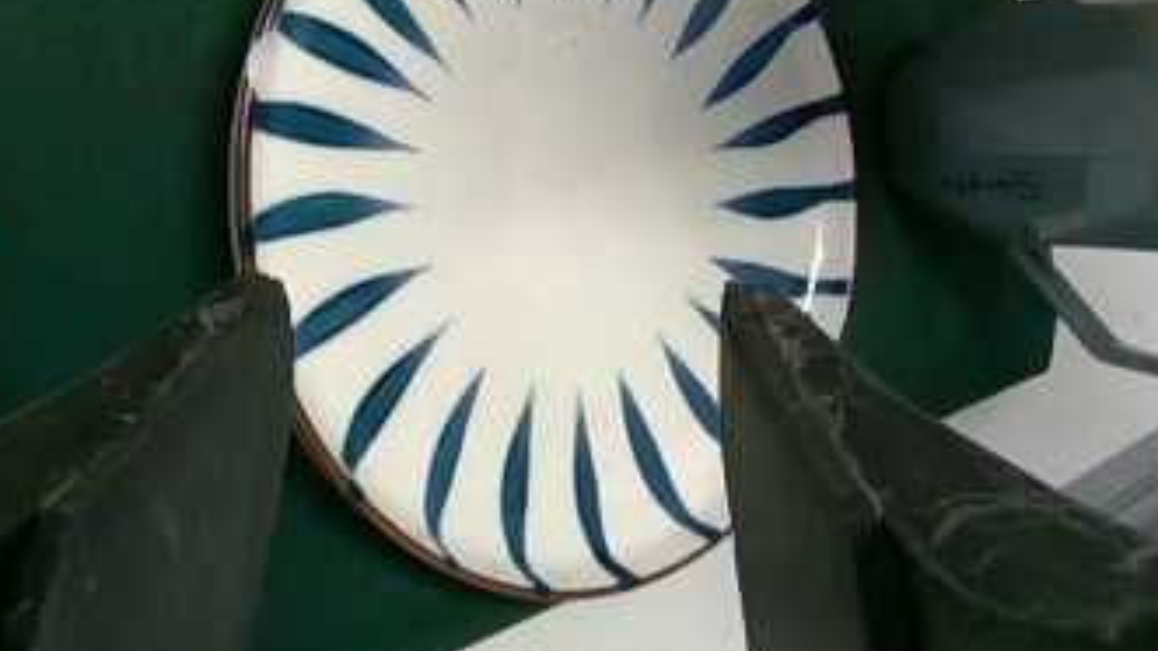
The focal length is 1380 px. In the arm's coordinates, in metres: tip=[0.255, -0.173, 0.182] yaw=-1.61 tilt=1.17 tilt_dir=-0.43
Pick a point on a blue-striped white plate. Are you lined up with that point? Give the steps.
Blue-striped white plate: at (547, 183)
Where the gripper would land if it went straight down: (5, 324)
Offset right in the picture ≈ 0.135 m
Offset up in the picture ≈ 0.037 m
Picture right, in the arm's axes = (cos(yaw), sin(yaw)) = (cos(-1.61), sin(-1.61)) = (-0.039, -0.999)
Picture up, in the arm's axes = (-sin(yaw), cos(yaw)) = (0.999, -0.039)
Move = offset right × picture right + offset up × picture up = 0.135 × (-0.039, -0.999) + 0.037 × (0.999, -0.039) = (0.032, -0.136) m
Target = tip + move = (0.255, -0.173) + (0.032, -0.136) = (0.287, -0.309) m
Length of the move = √(0.032² + (-0.136)²) = 0.140 m
Lined up (within 0.02 m)? 0.140 ≥ 0.02, so no
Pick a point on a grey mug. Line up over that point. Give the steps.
Grey mug: at (1103, 148)
Where the gripper would land if it went straight down: (5, 324)
Offset right in the picture ≈ 0.267 m
Offset up in the picture ≈ 0.050 m
Picture right, in the arm's axes = (cos(yaw), sin(yaw)) = (cos(-1.61), sin(-1.61)) = (-0.039, -0.999)
Picture up, in the arm's axes = (-sin(yaw), cos(yaw)) = (0.999, -0.039)
Move = offset right × picture right + offset up × picture up = 0.267 × (-0.039, -0.999) + 0.050 × (0.999, -0.039) = (0.040, -0.269) m
Target = tip + move = (0.255, -0.173) + (0.040, -0.269) = (0.295, -0.442) m
Length of the move = √(0.040² + (-0.269)²) = 0.272 m
Lined up to begin with (within 0.02 m)? 0.272 ≥ 0.02, so no
